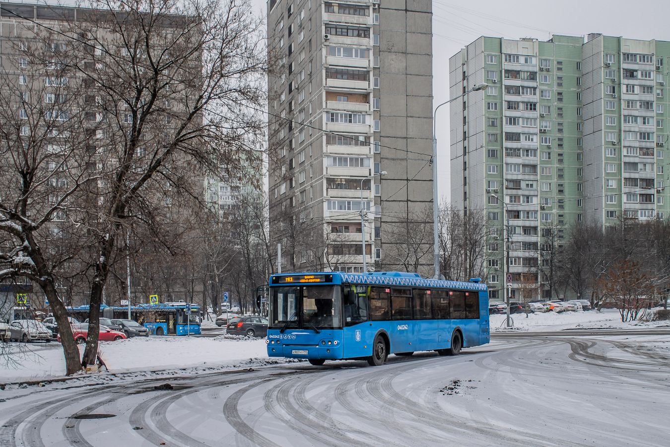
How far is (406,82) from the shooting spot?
6894 cm

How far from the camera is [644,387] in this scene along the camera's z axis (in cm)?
1117

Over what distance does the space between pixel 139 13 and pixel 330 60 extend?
50515mm

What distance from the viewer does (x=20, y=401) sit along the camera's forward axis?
10.5m

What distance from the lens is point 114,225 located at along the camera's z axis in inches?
507

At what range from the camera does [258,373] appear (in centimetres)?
1523

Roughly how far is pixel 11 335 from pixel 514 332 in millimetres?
30816

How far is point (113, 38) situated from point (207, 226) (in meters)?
4.94

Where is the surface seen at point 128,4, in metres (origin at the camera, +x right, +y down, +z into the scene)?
(-4.66, -4.94, 13.98)

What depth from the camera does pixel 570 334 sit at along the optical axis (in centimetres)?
3269

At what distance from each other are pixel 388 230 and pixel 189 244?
52.3m

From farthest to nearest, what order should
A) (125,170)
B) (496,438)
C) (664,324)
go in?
(664,324) → (125,170) → (496,438)

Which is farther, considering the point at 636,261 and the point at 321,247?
the point at 321,247

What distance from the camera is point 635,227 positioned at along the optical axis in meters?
71.9

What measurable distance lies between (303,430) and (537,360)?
36.6ft

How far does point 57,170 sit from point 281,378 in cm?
681

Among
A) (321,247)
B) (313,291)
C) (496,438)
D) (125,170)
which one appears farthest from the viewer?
(321,247)

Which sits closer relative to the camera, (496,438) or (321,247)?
(496,438)

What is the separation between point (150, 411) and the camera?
923cm

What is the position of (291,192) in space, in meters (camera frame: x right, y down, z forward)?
(-5.09, -3.54, 71.94)

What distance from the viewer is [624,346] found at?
835 inches

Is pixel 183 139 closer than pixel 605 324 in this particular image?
Yes

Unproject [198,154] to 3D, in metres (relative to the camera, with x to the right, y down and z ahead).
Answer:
(-3.36, -1.69, 15.28)
